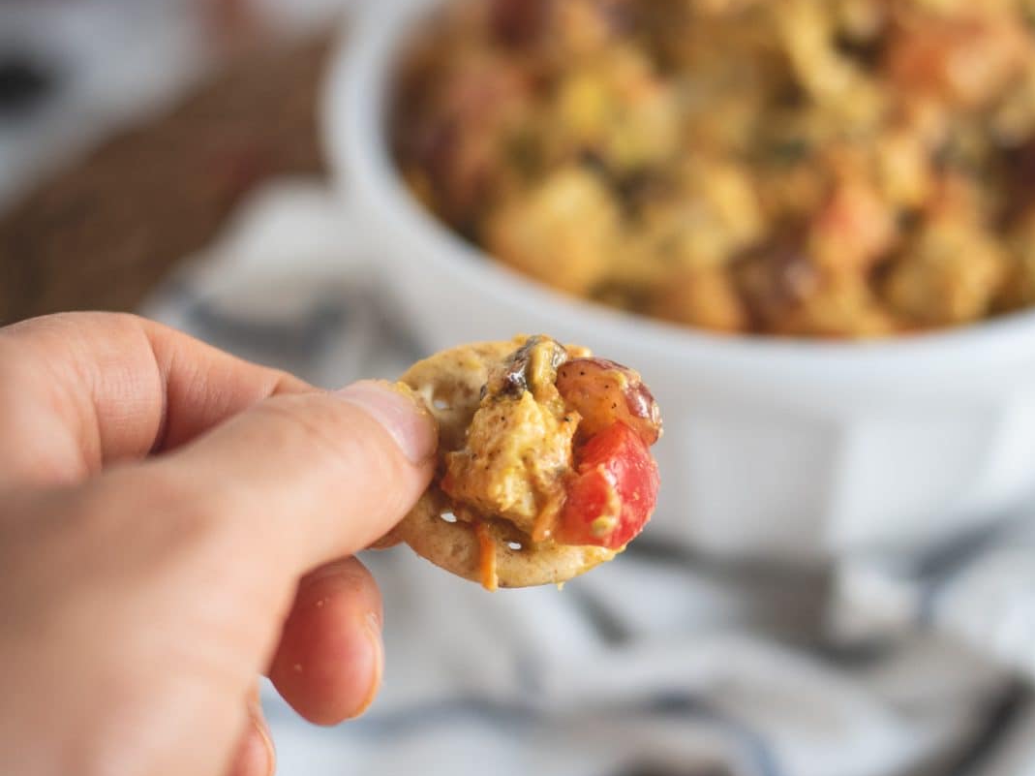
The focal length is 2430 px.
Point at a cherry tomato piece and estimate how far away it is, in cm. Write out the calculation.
Position in the image: (609, 491)
Edge pixels: (587, 543), (633, 431)
Span in the image = √((633 − 587)² + (543 − 431)²) = 121 px
True span ≈ 1.9 cm
Depth = focal length × true span / span in the image = 2430 × 1.9 / 121 = 38.2 cm
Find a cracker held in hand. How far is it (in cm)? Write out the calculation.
Position in the image: (531, 462)
Edge pixels: (452, 573), (606, 360)
Span in the image = √((606 − 452)² + (573 − 360)²) = 263 px
True span ≈ 4.3 cm
Depth = focal length × true span / span in the image = 2430 × 4.3 / 263 = 39.7 cm
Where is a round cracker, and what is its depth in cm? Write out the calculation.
Position in the image: (435, 509)
Edge pixels: (438, 352), (510, 587)
Span in the image = √((510 − 438)² + (587 − 352)²) = 246 px
True span ≈ 4.1 cm
Depth = focal length × true span / span in the image = 2430 × 4.1 / 246 = 40.5 cm
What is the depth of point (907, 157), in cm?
63.1
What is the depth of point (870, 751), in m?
0.604
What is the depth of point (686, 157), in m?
0.640
